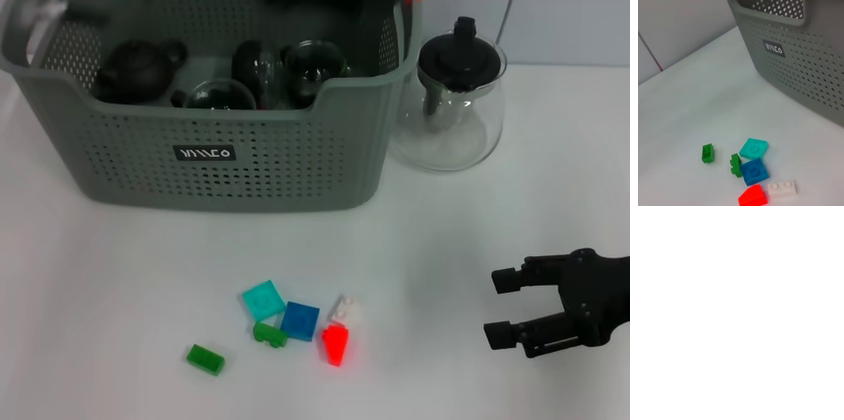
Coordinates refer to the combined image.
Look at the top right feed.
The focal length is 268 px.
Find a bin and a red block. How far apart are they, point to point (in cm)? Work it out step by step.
Bin: at (799, 53), depth ~ 33.6 cm
Red block: at (753, 197), depth ~ 32.4 cm
Offset in the image plane ~ 18.6 cm
Depth offset = 33.6 - 32.4 = 1.2 cm
Distance = sqrt(offset in the image plane**2 + depth offset**2) = sqrt(18.6**2 + 1.2**2) = 18.6 cm
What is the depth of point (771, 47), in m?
0.399
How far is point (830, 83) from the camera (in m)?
0.320
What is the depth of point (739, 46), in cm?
71.3
